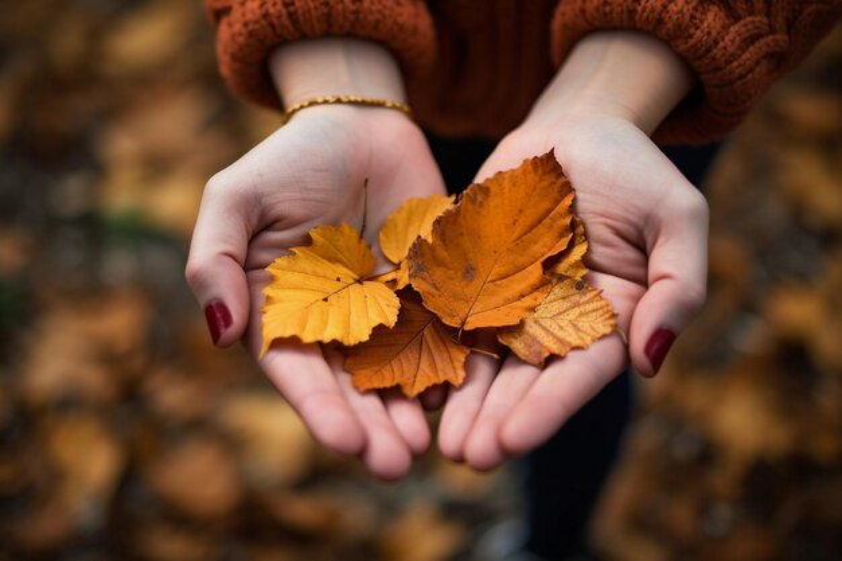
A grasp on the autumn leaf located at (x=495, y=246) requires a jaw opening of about 5.5 centimetres.
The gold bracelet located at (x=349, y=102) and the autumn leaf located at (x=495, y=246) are 9.8 centimetres apart.
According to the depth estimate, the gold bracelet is 56.5 centimetres from the camera.
